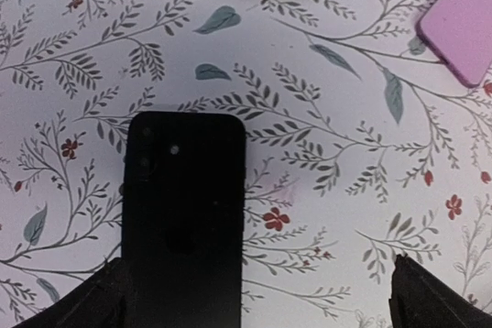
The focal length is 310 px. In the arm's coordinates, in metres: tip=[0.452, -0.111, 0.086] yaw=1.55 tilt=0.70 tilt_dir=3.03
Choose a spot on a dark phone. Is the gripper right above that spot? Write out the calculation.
Dark phone: at (185, 158)
Where the gripper would land: (251, 244)
Error right in the picture ~ -0.038 m
Error up in the picture ~ 0.049 m
Picture right, in the arm's axes = (cos(yaw), sin(yaw)) = (cos(1.55), sin(1.55)) = (0.021, 1.000)
Picture up, in the arm's axes = (-sin(yaw), cos(yaw)) = (-1.000, 0.021)
Move = error right * picture right + error up * picture up = -0.038 * (0.021, 1.000) + 0.049 * (-1.000, 0.021) = (-0.050, -0.037) m
Goal = tip + move = (0.452, -0.111) + (-0.050, -0.037) = (0.402, -0.148) m
Distance to move = sqrt((-0.050)**2 + (-0.037)**2) = 0.062 m
Lined up (within 0.02 m)? 0.062 >= 0.02, so no
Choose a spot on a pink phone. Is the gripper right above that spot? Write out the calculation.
Pink phone: at (464, 28)
Where the gripper would land: (251, 244)
Error right in the picture ~ 0.173 m
Error up in the picture ~ 0.154 m
Picture right, in the arm's axes = (cos(yaw), sin(yaw)) = (cos(1.55), sin(1.55)) = (0.021, 1.000)
Picture up, in the arm's axes = (-sin(yaw), cos(yaw)) = (-1.000, 0.021)
Move = error right * picture right + error up * picture up = 0.173 * (0.021, 1.000) + 0.154 * (-1.000, 0.021) = (-0.150, 0.176) m
Goal = tip + move = (0.452, -0.111) + (-0.150, 0.176) = (0.302, 0.065) m
Distance to move = sqrt((-0.150)**2 + 0.176**2) = 0.231 m
Lined up (within 0.02 m)? 0.231 >= 0.02, so no
